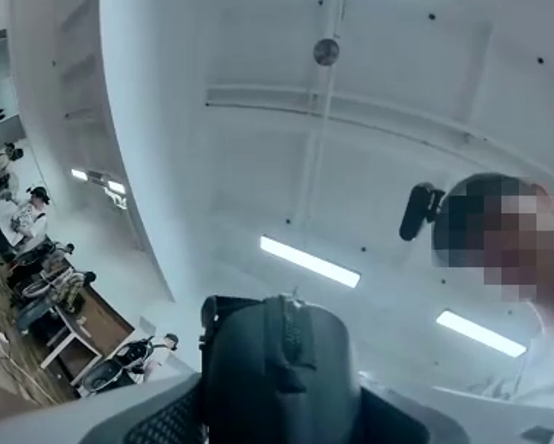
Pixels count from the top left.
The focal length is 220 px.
In camera coordinates, the point at (208, 120) has a depth of 2.80 m.
Measured point to point, the point at (206, 72) and the point at (114, 243) are 4.11 m apart.
The distance from the camera to the point at (139, 228) is 2.53 m.
Between the point at (114, 243) and the point at (446, 295), the nearer to the camera turns out to be the point at (446, 295).
